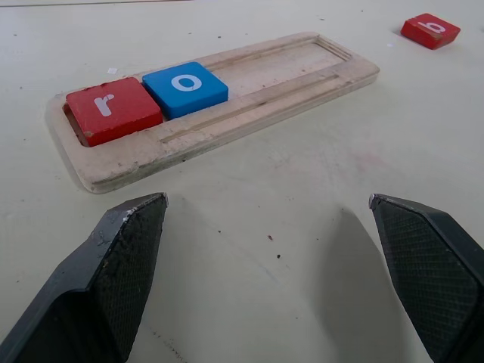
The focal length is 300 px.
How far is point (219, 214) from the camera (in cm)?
10.7
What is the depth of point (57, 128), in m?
0.123
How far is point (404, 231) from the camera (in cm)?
8.2
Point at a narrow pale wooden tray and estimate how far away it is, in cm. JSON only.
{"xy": [277, 79], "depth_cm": 17.0}
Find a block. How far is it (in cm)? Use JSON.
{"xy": [185, 88], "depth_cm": 14.1}
